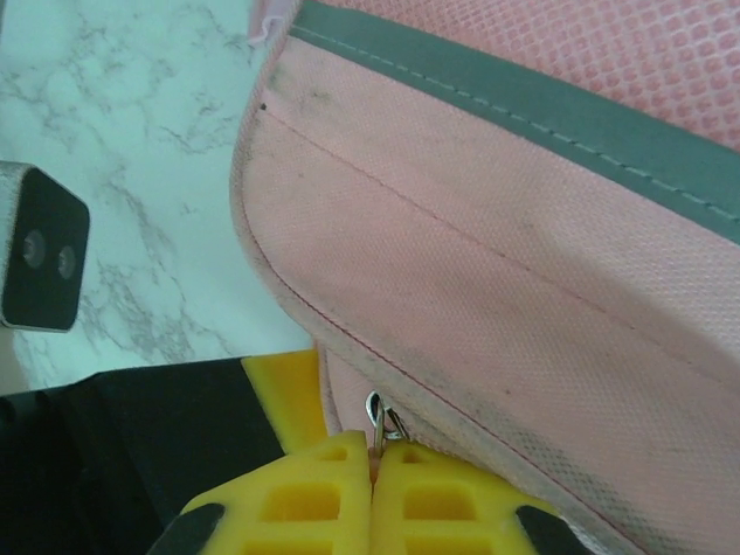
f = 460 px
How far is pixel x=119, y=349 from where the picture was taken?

Roughly 32.0 cm from the viewpoint.

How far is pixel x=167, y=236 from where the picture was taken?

Roughly 29.6 cm from the viewpoint.

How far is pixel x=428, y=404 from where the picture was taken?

Roughly 8.3 cm from the viewpoint.

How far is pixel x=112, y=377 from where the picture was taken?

Roughly 11.0 cm from the viewpoint.

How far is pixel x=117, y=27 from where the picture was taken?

Roughly 31.7 cm from the viewpoint.

